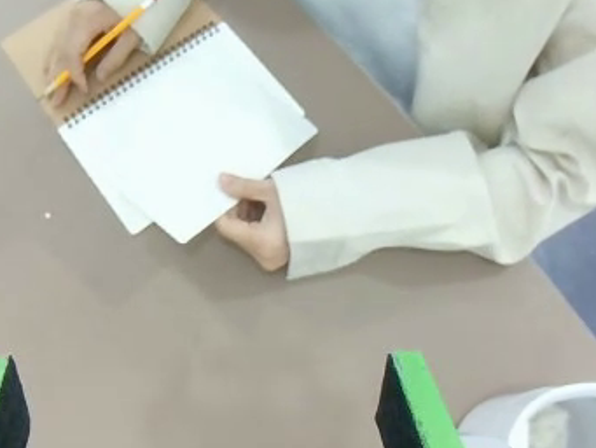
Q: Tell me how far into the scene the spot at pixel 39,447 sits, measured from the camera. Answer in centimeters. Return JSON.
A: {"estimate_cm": 51.2}
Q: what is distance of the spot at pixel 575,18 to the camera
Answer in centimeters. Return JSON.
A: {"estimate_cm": 45.2}
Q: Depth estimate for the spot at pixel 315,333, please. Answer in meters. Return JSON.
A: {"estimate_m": 0.561}
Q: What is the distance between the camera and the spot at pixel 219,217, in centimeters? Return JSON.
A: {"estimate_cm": 53.6}
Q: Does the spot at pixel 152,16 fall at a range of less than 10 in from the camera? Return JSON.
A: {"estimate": false}
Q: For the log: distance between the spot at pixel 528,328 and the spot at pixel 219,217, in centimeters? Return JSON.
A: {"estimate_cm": 30.8}
